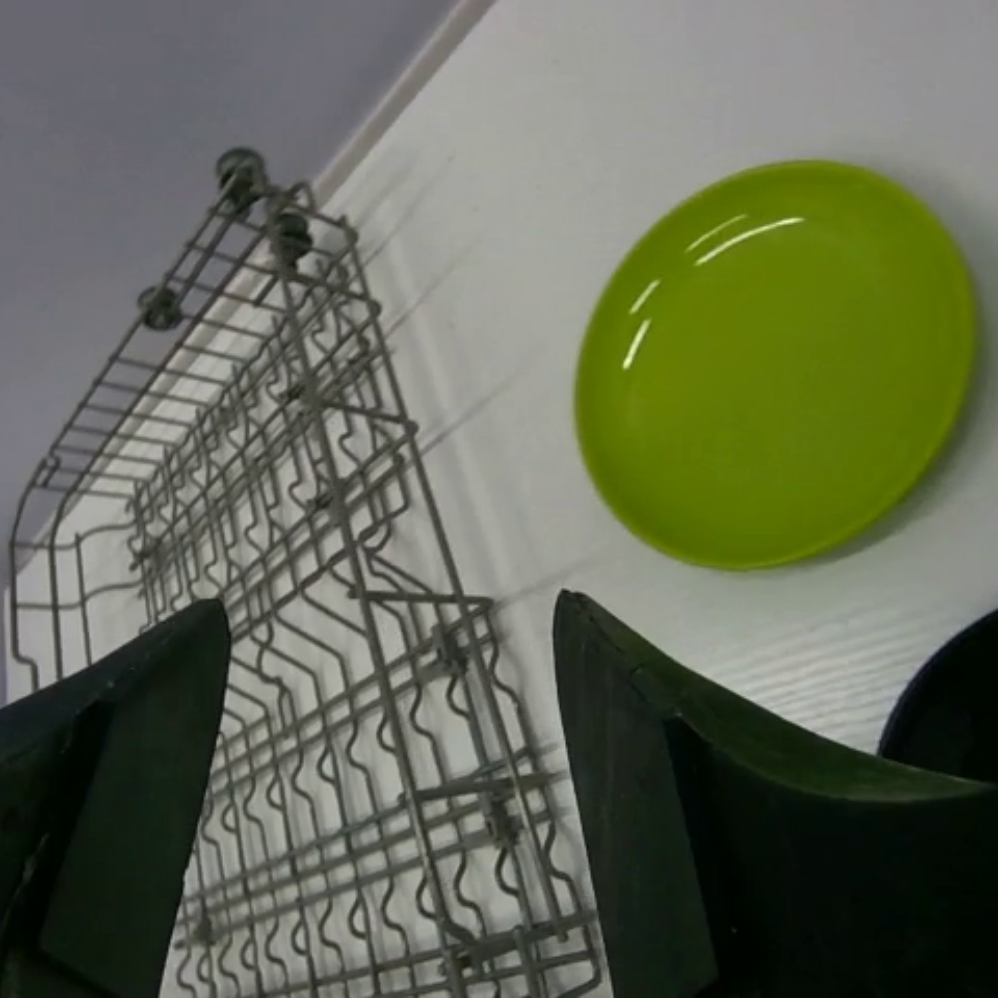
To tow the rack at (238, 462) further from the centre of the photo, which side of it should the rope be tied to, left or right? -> Left
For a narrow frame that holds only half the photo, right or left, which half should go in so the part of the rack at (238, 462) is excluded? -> Right
